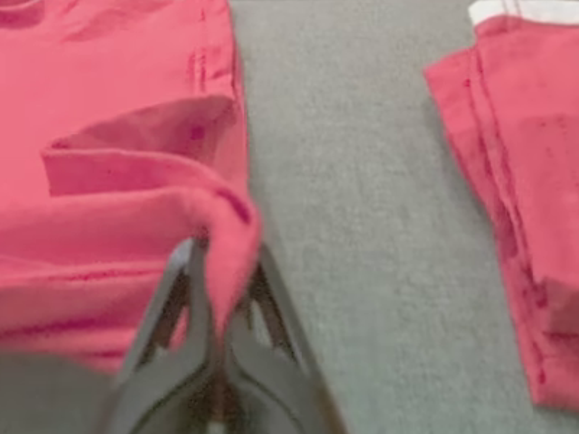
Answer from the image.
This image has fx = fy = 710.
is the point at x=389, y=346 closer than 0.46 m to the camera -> Yes.
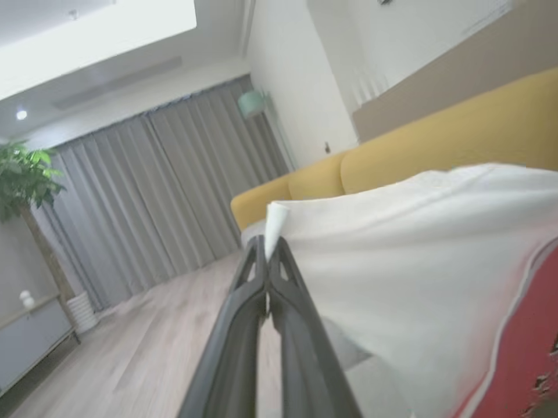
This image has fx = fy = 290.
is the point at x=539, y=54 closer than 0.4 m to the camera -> No.
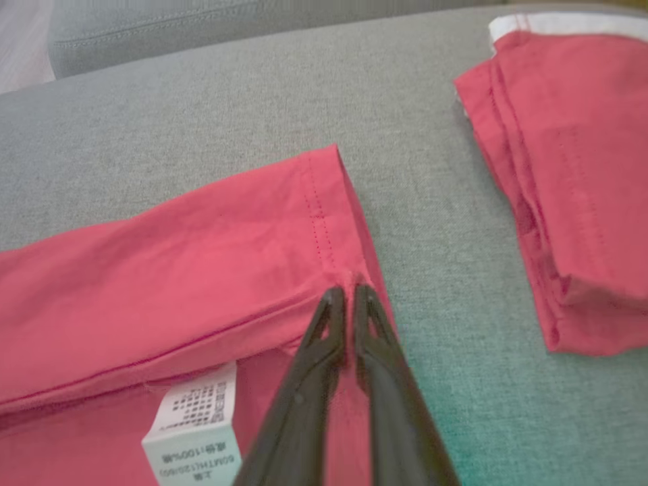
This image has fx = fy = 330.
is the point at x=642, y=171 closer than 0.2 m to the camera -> Yes.
